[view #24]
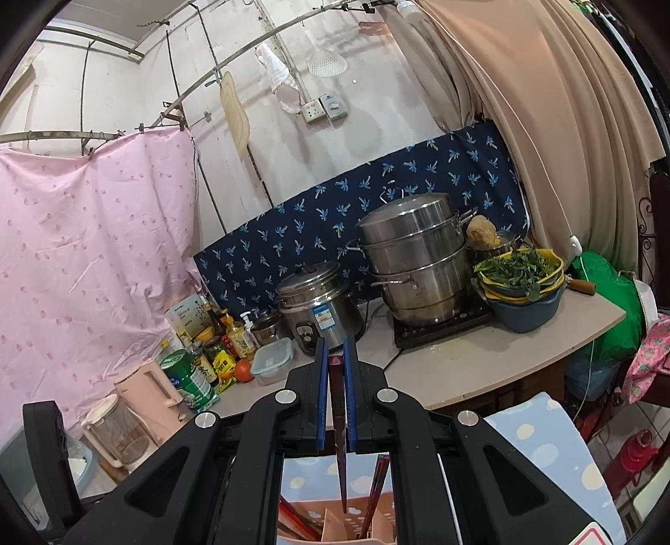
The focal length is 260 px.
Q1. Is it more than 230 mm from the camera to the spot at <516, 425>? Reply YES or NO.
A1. YES

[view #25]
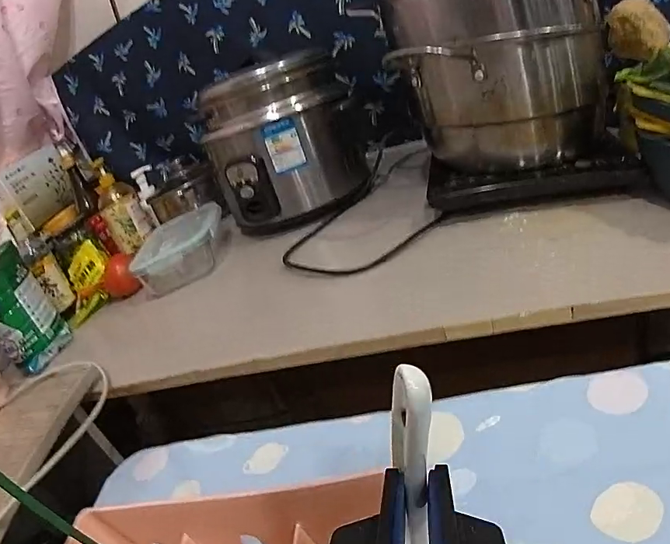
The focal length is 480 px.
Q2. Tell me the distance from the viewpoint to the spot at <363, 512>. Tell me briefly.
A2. That's 172 mm.

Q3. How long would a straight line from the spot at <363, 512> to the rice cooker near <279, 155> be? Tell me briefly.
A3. Estimated: 589 mm.

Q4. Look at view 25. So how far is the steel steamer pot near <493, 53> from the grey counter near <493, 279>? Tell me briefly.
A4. It comes to 257 mm.

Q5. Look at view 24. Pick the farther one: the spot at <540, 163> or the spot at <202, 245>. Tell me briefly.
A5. The spot at <202, 245> is farther.

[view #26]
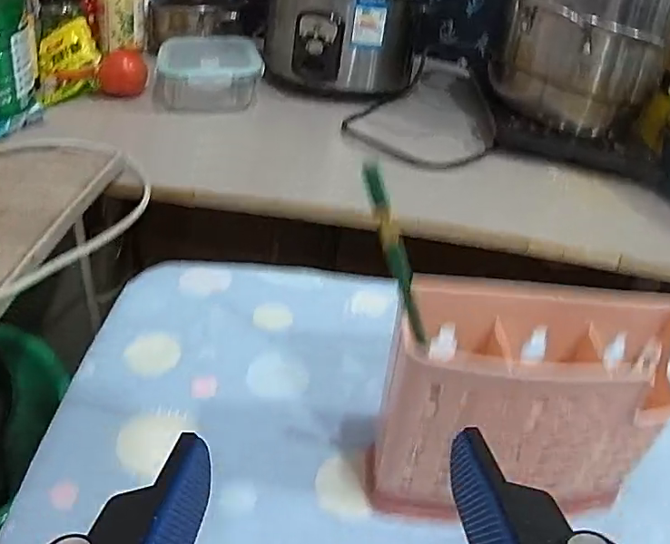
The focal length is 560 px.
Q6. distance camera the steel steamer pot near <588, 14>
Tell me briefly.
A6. 616 mm, roughly.

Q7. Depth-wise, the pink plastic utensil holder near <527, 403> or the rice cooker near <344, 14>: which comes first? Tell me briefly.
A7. I'd say the pink plastic utensil holder.

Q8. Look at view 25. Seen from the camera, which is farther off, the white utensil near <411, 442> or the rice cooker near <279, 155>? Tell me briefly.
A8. The rice cooker is the more distant one.

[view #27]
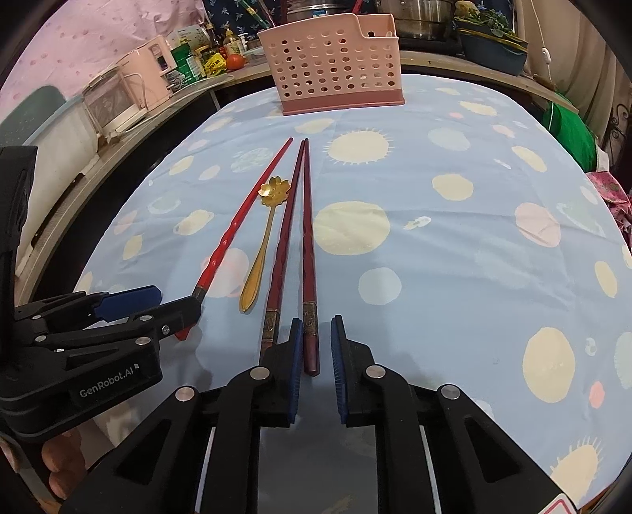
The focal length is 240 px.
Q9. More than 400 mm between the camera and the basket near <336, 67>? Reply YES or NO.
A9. NO

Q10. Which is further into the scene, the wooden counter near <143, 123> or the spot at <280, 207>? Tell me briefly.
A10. That's the wooden counter near <143, 123>.

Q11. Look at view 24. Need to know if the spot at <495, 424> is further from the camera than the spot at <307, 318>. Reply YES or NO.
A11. NO

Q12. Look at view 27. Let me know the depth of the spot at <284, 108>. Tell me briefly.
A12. Estimated at 320 mm.

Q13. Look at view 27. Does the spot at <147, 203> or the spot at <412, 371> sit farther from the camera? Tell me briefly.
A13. The spot at <147, 203>, by depth.

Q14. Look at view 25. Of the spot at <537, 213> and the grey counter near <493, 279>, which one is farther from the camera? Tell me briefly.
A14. Farther: the spot at <537, 213>

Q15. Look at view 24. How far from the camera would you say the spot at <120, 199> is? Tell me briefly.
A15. Its depth is about 744 mm.

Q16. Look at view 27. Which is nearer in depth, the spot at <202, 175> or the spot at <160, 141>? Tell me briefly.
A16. Pretty sure it's the spot at <202, 175>.

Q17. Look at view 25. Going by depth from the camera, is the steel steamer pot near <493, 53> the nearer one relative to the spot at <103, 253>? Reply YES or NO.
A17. YES

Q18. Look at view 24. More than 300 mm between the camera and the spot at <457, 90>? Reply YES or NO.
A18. YES

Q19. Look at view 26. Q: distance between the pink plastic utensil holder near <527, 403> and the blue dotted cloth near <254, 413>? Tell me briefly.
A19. Roughly 207 mm.

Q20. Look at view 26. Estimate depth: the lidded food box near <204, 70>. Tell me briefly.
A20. It's roughly 701 mm from the lens.

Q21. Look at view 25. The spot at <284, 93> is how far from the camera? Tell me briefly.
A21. Around 675 mm.

